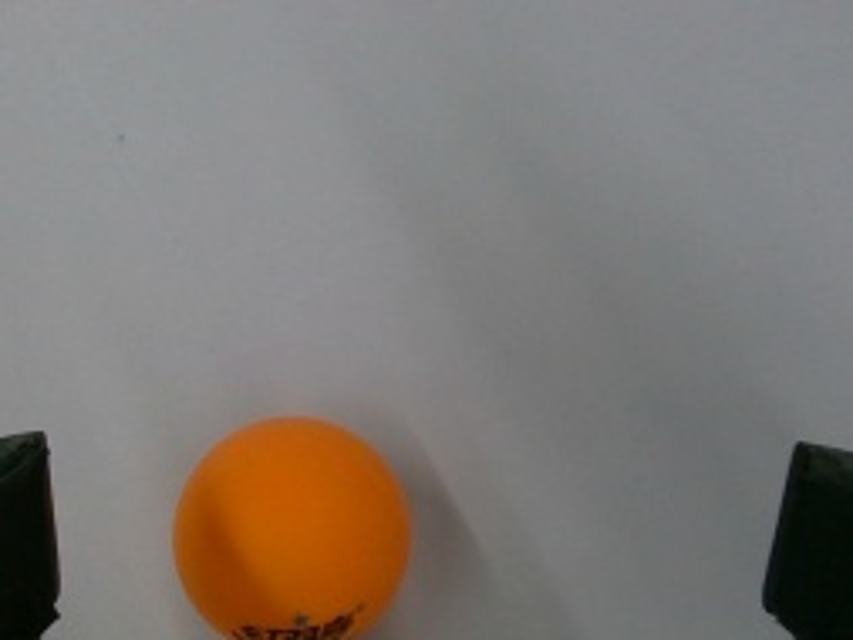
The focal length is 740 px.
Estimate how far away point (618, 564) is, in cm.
14.4
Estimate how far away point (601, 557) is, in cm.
14.4
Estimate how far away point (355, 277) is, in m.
0.16
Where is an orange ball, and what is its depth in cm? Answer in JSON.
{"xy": [295, 537], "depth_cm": 10.9}
